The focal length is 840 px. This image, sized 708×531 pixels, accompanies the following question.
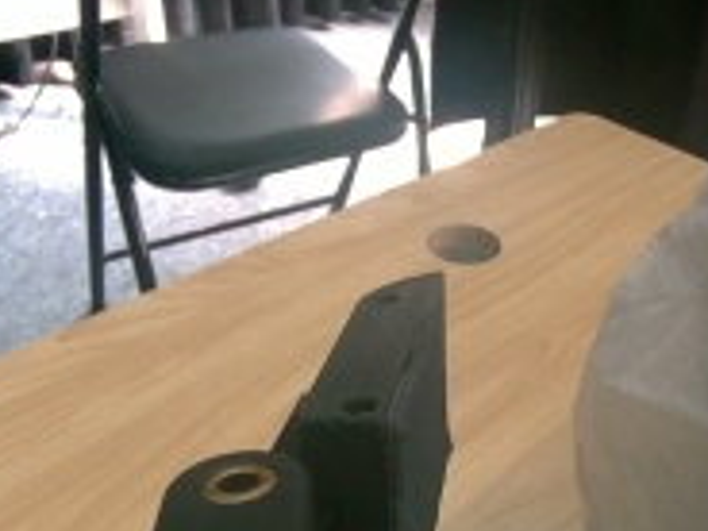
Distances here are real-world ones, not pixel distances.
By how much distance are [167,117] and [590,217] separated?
25.49 inches

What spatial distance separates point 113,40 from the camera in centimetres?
197.0

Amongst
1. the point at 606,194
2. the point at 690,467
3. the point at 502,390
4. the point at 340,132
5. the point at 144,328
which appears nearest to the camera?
the point at 690,467

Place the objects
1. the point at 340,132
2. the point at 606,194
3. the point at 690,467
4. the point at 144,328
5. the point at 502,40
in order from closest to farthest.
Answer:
the point at 690,467, the point at 144,328, the point at 606,194, the point at 340,132, the point at 502,40

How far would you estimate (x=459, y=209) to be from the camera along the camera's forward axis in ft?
1.943

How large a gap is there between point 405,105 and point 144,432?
2.820ft

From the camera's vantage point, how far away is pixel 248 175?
1.065m

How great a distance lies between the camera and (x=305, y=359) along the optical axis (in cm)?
46.1

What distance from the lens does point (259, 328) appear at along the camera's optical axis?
0.484 metres

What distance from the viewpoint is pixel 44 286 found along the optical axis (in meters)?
1.537

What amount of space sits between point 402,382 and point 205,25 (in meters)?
2.235

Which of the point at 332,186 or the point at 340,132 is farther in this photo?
the point at 332,186

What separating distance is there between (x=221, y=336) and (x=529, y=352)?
6.69 inches

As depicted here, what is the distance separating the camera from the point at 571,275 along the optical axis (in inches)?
20.70

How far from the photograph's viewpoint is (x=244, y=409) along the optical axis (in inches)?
16.92

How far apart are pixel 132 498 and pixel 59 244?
1333mm

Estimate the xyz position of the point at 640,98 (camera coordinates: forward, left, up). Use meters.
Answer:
(1.651, -0.582, 0.344)

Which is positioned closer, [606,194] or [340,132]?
[606,194]

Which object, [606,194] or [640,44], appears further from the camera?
[640,44]

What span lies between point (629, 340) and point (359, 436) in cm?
7.9

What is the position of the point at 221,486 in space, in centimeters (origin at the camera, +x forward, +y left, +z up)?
(7.2, 1.1, -1.9)

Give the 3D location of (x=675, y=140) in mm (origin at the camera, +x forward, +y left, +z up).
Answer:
(1623, -647, 257)

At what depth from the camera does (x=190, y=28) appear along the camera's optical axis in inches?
85.48
